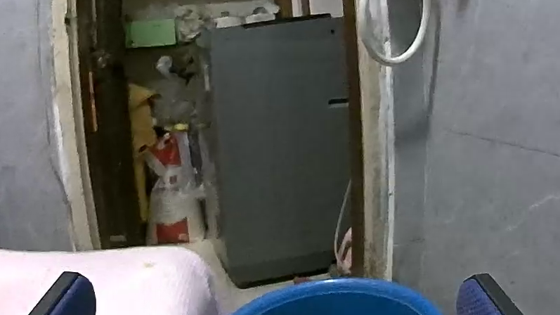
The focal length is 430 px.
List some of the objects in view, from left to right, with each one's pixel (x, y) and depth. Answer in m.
1. green box: [157, 32], 1.938 m
2. white plastic bag: [173, 105], 1.910 m
3. white plastic bag: [176, 216], 1.830 m
4. white plastic bag: [190, 20], 2.058 m
5. gray refrigerator: [274, 113], 1.329 m

